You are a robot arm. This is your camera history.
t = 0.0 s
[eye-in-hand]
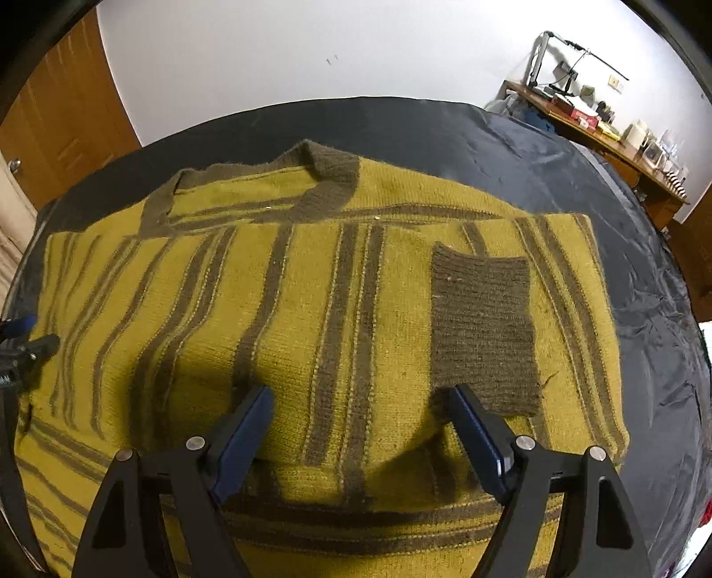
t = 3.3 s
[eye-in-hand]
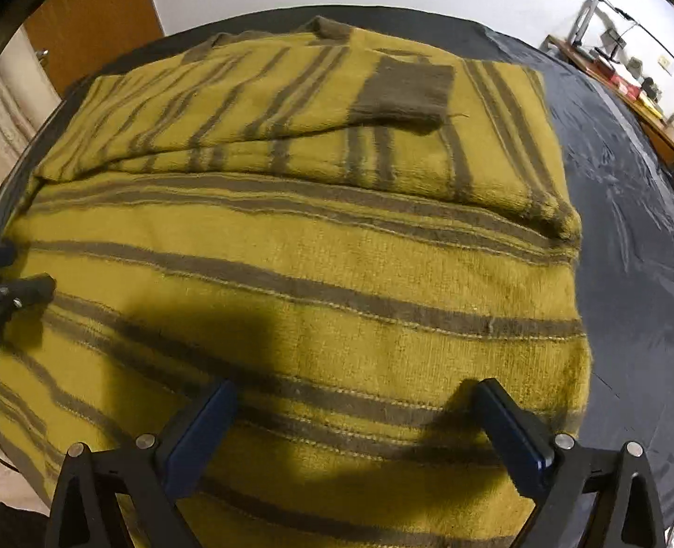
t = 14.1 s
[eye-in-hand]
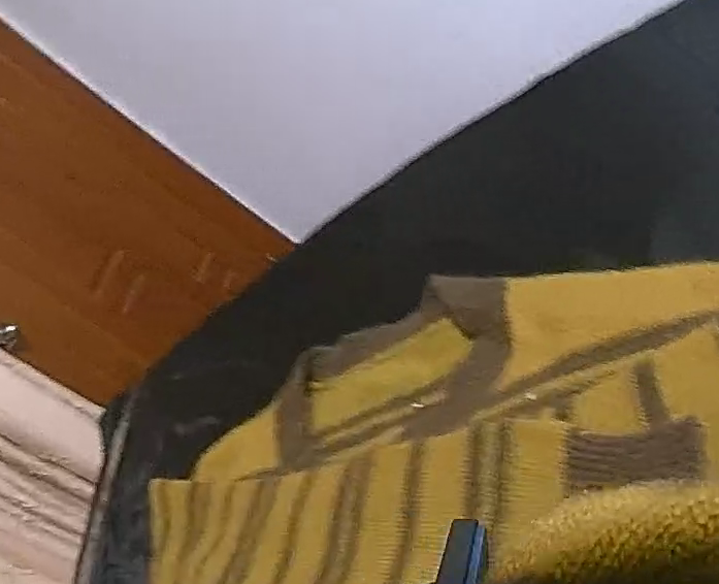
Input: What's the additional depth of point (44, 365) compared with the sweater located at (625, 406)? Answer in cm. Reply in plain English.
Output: The depth gap between the sweater located at (625, 406) and the farther point (44, 365) is 110.9 cm.
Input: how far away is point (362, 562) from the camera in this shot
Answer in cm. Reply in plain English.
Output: Relative to the camera, point (362, 562) sits at a depth of 28.3 cm.
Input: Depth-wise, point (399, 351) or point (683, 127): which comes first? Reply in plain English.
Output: Of point (399, 351) and point (683, 127), the lower depth value goes to point (683, 127).
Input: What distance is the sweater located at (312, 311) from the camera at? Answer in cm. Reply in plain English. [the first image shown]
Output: In camera coordinates, the sweater located at (312, 311) has a depth of 12.9 cm.
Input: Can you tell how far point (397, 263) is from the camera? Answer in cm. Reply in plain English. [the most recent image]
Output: Point (397, 263) appears at a camera distance of 47.6 cm.
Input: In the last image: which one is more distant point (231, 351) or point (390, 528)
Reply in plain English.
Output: Ranking point (231, 351) and point (390, 528) by depth, the farther comes out as point (231, 351).
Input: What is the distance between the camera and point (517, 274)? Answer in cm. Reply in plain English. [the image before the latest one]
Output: The camera sees point (517, 274) at a depth of 15.0 cm.
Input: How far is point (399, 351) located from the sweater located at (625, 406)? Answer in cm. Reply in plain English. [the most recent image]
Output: Taking depth into account, point (399, 351) and the sweater located at (625, 406) are 18.1 cm apart.
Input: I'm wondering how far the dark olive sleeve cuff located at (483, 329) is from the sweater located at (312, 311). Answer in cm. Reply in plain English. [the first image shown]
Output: The distance separating the sweater located at (312, 311) and the dark olive sleeve cuff located at (483, 329) is roughly 8.4 cm.
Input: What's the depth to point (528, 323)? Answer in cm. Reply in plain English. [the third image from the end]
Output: Looking through the camera, point (528, 323) is about 13.1 cm away.
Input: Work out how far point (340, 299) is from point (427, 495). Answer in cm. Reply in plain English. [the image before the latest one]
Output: Taking depth into account, point (340, 299) and point (427, 495) are 11.4 cm apart.
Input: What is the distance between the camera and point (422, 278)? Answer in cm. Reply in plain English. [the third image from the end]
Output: Point (422, 278) appears at a camera distance of 14.0 cm.
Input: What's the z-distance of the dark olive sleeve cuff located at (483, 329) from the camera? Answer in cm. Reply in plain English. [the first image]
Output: As far as I can tell, the dark olive sleeve cuff located at (483, 329) is 12.8 cm from the camera.
